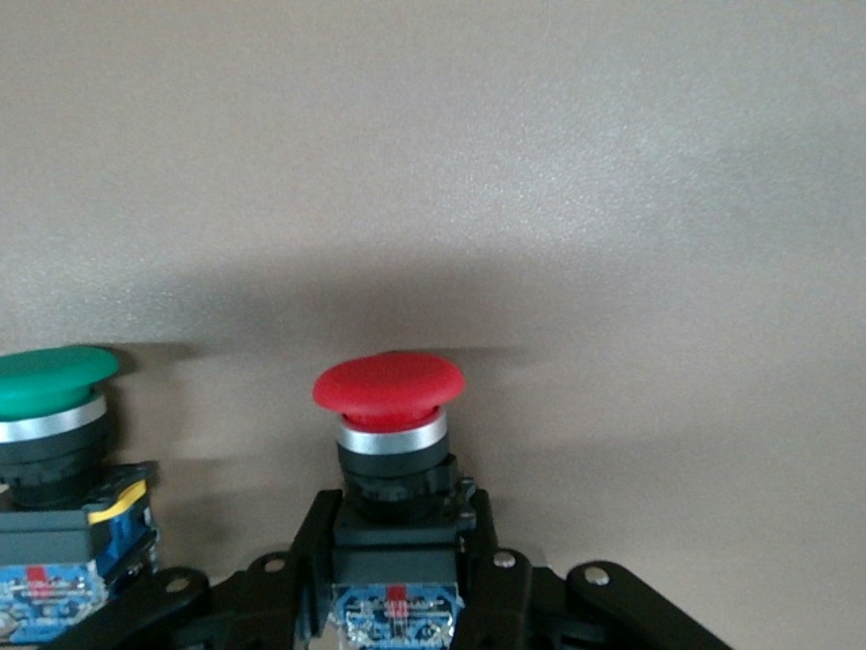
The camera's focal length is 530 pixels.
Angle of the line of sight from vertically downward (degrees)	9 degrees
